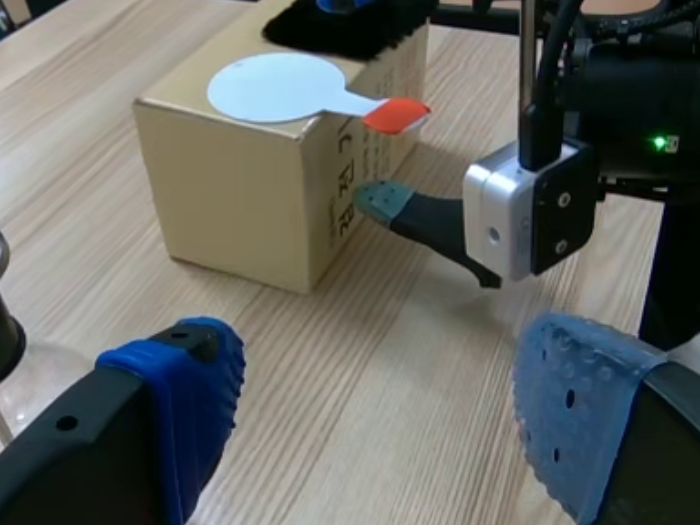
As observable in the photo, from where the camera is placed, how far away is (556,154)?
244 mm

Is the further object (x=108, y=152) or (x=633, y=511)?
(x=108, y=152)

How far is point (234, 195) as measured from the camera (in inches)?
14.48

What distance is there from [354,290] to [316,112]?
103 millimetres

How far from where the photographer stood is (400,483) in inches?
11.96

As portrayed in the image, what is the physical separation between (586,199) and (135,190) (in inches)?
12.23

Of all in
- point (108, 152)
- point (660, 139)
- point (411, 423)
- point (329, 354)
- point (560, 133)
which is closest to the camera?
point (560, 133)

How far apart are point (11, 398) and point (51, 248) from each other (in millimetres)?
232

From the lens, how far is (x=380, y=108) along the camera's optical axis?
13.52 inches

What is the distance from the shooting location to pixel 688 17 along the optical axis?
10.81 inches

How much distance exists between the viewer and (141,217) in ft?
1.47

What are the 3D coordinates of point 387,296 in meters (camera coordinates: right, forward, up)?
(0.020, 0.391, -0.019)

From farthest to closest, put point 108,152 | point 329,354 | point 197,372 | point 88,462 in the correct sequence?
point 108,152 > point 329,354 > point 197,372 > point 88,462

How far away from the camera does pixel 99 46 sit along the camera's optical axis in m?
0.64

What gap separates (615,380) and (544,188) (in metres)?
0.14

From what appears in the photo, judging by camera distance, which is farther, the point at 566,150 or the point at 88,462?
the point at 566,150

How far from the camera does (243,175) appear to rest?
357mm

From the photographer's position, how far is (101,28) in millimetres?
664

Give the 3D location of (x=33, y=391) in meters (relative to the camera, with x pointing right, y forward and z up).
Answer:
(-0.101, 0.222, -0.041)

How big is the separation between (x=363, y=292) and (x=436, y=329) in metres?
0.05

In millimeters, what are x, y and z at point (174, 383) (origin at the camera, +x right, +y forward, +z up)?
(-27, 110, -19)

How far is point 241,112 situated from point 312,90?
0.120 ft
